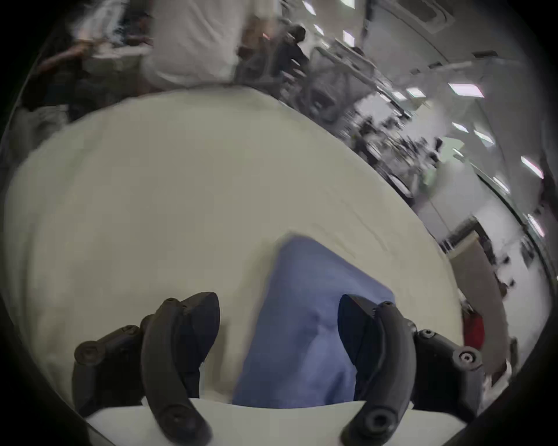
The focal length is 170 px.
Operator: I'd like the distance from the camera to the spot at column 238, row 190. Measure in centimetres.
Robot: Approximately 22.7 centimetres.
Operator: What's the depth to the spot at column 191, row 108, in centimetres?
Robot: About 32.6 centimetres.
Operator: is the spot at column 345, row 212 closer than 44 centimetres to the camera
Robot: Yes.
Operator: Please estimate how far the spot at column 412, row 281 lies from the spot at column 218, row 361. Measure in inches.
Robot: I'd say 18.9 inches.
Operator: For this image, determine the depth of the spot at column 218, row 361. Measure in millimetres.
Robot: Roughly 101 millimetres.
